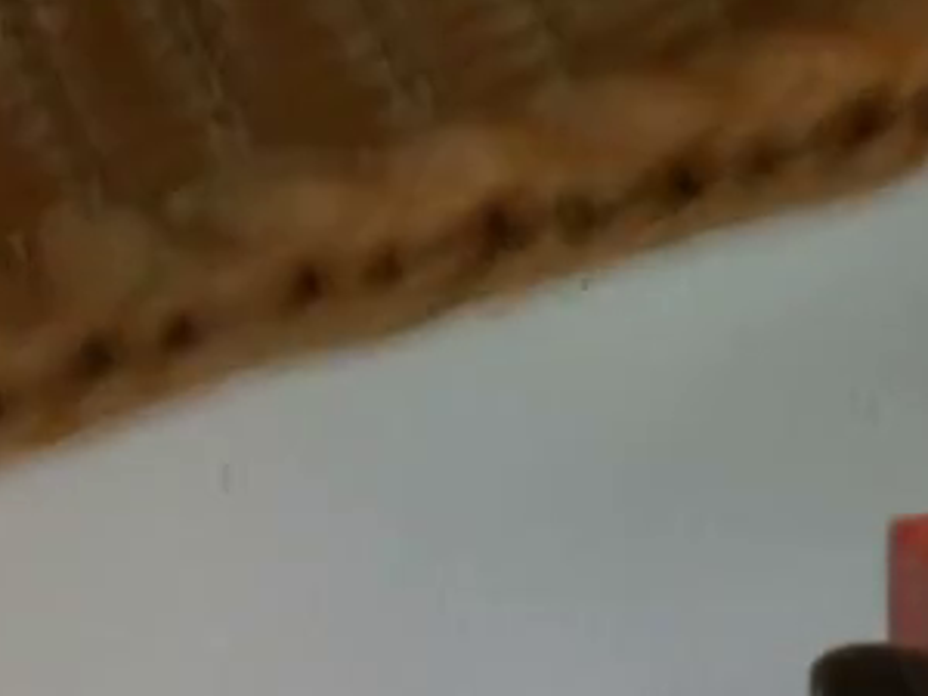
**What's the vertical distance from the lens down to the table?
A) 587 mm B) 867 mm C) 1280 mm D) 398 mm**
D)

